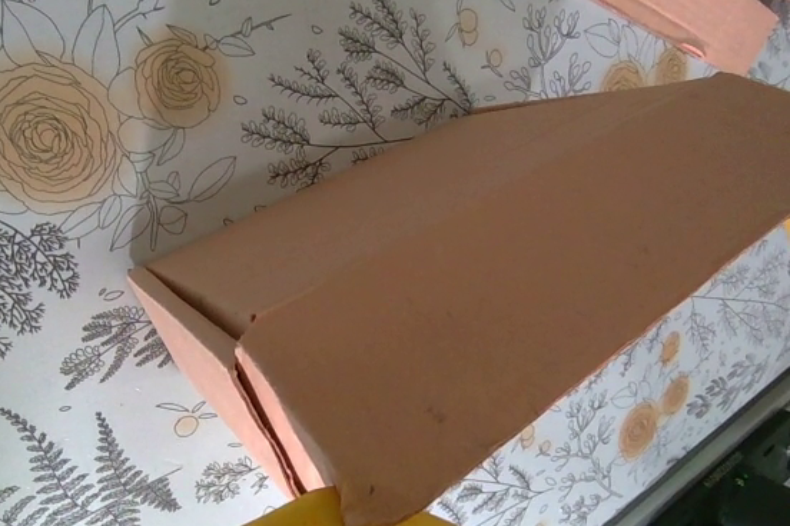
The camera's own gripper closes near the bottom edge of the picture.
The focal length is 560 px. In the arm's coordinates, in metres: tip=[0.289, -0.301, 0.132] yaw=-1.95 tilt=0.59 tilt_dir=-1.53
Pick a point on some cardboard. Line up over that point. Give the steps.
Cardboard: pixel (378, 328)
Where the gripper would land: (183, 367)
Error right in the image ≈ 0.015 m
Error up in the image ≈ 0.028 m
Image right, in the arm's axes = (cos(yaw), sin(yaw)) = (cos(-1.95), sin(-1.95)) = (-0.370, -0.929)
Image up, in the arm's axes = (-sin(yaw), cos(yaw)) = (0.929, -0.370)
Move = error right × image right + error up × image up = 0.015 × (-0.370, -0.929) + 0.028 × (0.929, -0.370) = (0.020, -0.024) m
Goal = tip + move = (0.289, -0.301) + (0.020, -0.024) = (0.309, -0.325) m
Distance to move = √(0.020² + (-0.024)²) = 0.031 m
Lined up to begin with (within 0.02 m)? 0.031 ≥ 0.02, so no
